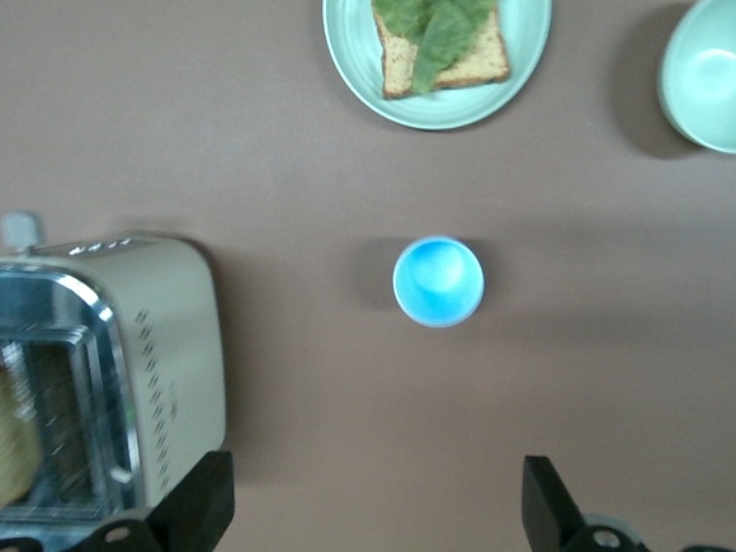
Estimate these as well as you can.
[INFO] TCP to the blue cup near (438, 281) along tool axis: 0.34 metres
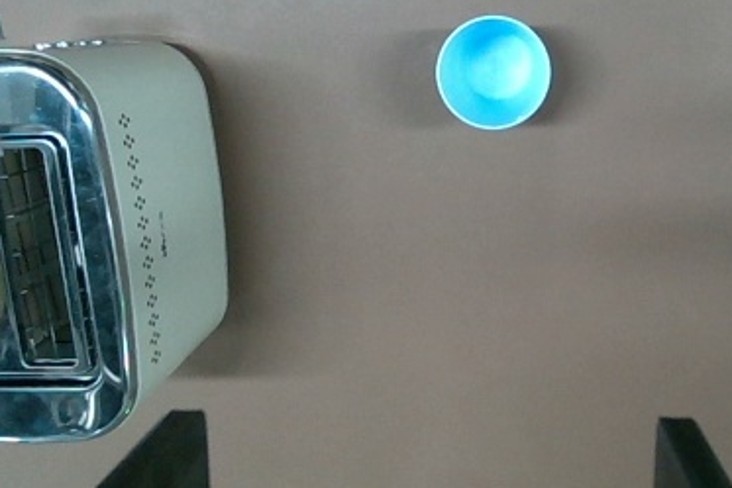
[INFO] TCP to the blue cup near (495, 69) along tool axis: 0.43 metres
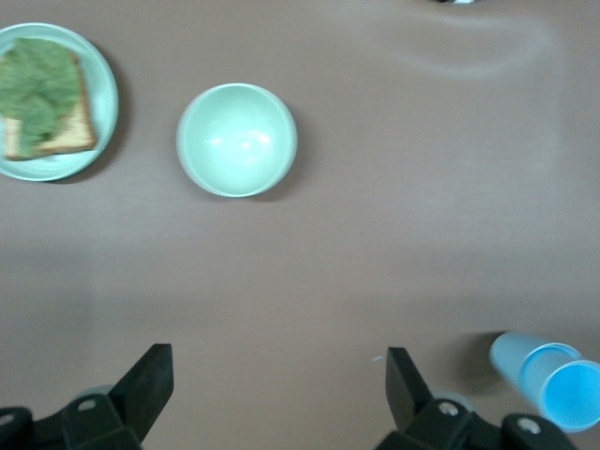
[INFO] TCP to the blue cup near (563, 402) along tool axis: 0.22 metres
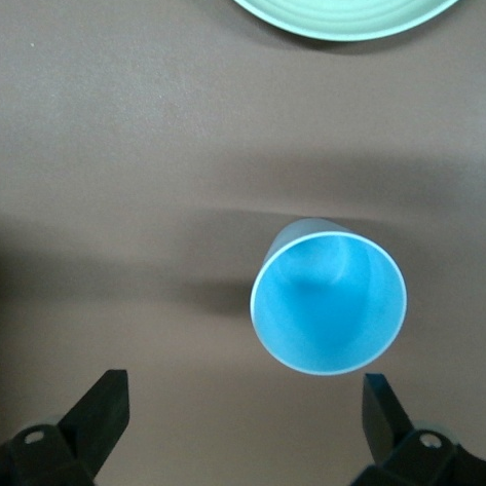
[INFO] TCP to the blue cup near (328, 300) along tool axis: 0.11 metres
